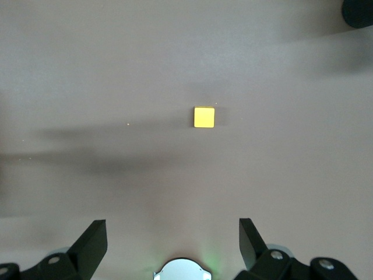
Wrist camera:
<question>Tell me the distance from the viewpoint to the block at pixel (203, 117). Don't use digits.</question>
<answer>Fifty-seven centimetres.</answer>
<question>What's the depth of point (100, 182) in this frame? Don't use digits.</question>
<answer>Sixty-seven centimetres.</answer>
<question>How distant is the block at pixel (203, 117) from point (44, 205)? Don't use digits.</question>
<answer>Fifty-seven centimetres.</answer>
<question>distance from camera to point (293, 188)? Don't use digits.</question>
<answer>Sixty-six centimetres.</answer>
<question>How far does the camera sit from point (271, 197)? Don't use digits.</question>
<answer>Sixty-seven centimetres.</answer>
